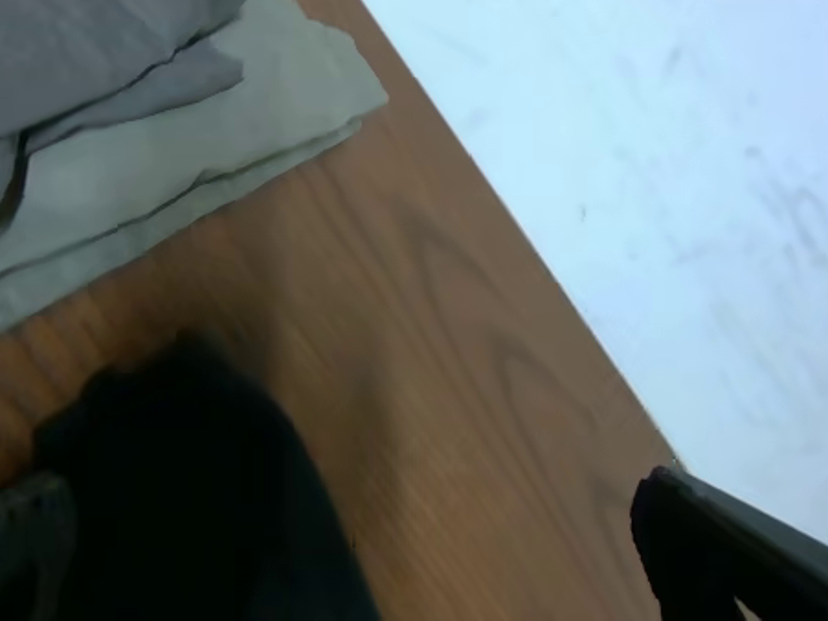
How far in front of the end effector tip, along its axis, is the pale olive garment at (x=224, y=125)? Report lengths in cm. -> 18.4
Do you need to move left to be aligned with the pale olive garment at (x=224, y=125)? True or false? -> true
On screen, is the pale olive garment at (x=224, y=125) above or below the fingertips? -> above
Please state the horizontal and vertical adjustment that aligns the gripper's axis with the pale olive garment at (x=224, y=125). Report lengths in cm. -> left: 5.5, then up: 2.4
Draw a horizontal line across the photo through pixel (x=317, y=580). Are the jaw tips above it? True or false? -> true
